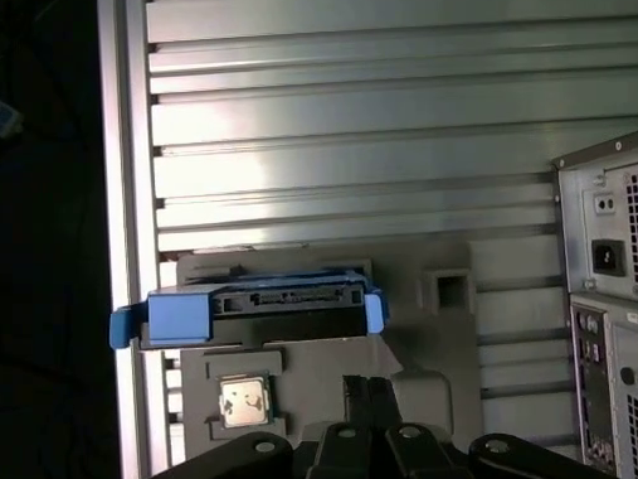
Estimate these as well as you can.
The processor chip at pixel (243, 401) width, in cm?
3.4 cm
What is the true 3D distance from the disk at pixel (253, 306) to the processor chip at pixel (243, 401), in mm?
161 mm
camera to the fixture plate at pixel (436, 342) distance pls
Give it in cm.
36.7 cm
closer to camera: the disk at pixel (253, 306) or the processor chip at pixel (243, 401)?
The disk
